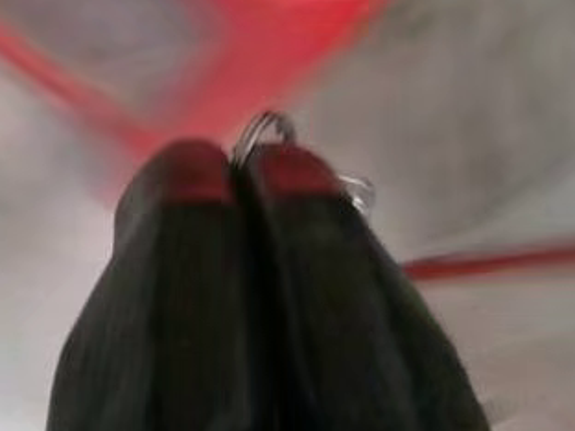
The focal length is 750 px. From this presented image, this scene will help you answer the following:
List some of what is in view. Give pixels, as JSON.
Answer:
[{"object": "thin metal key ring", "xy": [266, 131]}]

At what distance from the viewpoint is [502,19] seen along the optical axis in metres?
0.971

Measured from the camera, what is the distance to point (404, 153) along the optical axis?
89.0cm

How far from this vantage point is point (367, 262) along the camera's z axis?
0.069 metres

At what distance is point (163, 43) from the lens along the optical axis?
81.1 cm

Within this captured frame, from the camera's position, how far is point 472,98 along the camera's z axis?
0.938 m

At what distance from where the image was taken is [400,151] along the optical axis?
88.8 centimetres

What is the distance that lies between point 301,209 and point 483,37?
3.092 ft

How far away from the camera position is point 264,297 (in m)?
0.068

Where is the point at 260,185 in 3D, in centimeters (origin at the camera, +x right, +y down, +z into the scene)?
(-0.3, -0.3, 7.8)

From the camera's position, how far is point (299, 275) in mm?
67

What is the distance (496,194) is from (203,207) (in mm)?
906

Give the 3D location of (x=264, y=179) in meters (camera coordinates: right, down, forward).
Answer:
(-0.003, -0.004, 0.078)
